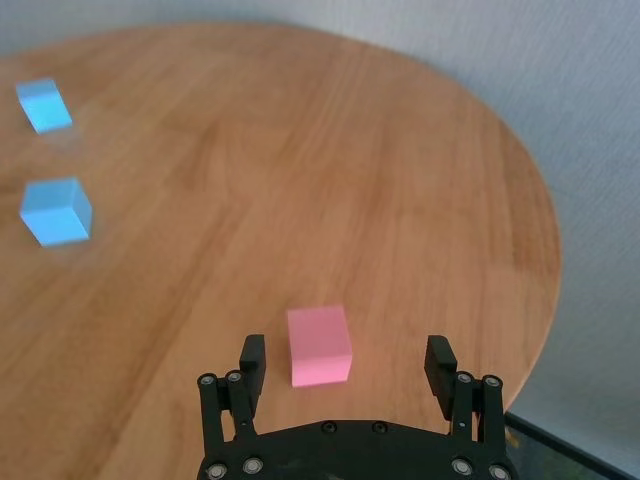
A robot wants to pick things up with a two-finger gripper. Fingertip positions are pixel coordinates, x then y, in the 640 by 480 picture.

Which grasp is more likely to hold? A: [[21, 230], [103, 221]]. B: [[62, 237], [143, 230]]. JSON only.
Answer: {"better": "A", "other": "finger_hits_object"}

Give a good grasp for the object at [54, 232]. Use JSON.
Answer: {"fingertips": [[21, 227], [105, 214]]}

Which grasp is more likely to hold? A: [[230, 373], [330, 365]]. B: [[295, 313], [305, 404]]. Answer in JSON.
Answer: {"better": "B", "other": "finger_hits_object"}

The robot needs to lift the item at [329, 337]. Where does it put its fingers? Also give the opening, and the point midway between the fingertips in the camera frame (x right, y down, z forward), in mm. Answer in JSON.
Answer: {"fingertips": [[268, 359], [363, 348]], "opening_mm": 53, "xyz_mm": [-2, 61, 217]}

